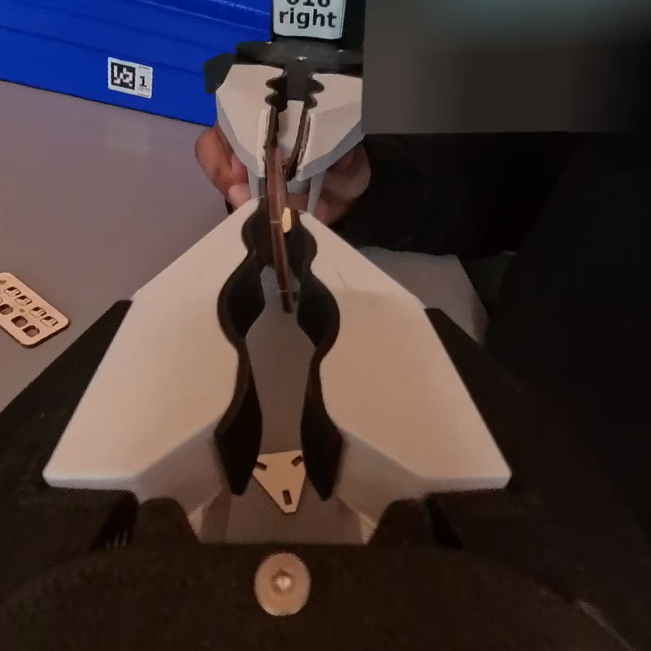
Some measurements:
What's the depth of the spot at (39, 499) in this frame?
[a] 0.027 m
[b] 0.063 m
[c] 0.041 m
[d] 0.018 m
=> [b]
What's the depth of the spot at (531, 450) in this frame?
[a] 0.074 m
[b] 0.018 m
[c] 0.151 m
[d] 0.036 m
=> [a]
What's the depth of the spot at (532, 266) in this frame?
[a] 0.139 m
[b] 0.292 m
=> [b]
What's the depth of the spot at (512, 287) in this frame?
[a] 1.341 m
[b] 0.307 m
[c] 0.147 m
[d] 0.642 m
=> [b]
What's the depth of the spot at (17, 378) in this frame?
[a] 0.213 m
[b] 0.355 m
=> [a]
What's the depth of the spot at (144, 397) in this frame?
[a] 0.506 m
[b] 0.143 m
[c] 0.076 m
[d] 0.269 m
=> [c]
